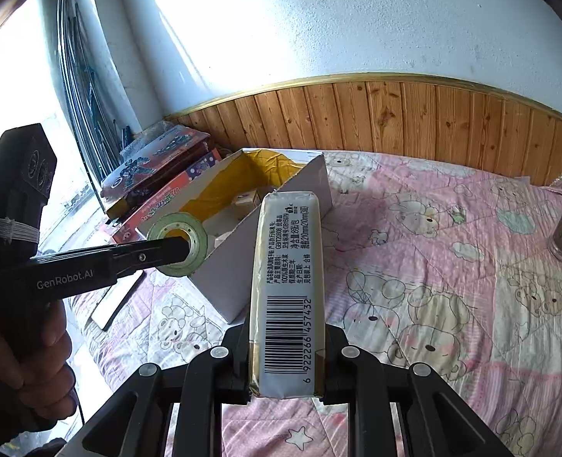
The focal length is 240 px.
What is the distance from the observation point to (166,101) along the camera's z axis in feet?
3.17

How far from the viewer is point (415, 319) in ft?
0.85

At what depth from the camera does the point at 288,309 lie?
0.08 metres

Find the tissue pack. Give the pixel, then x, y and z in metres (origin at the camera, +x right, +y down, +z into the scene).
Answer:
(290, 269), at (0.003, 0.015, 0.086)

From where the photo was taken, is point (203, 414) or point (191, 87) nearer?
point (203, 414)

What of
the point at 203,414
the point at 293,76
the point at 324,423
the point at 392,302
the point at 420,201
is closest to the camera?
the point at 203,414

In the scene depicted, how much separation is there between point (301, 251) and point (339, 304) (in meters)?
0.26

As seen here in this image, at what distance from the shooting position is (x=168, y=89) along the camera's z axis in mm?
902

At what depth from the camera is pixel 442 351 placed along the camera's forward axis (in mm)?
213

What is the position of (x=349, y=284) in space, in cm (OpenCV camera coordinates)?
(10.1, 8.1, 33.5)

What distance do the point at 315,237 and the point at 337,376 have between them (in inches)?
2.08

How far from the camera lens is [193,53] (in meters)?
0.70

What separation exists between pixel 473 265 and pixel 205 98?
102.3 centimetres

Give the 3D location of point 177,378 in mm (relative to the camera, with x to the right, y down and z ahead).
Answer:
(-37, 51, 65)

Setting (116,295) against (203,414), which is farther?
(116,295)

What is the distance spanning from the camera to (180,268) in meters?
0.19

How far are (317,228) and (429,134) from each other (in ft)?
2.02

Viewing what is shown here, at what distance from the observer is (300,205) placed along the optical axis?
0.10 m
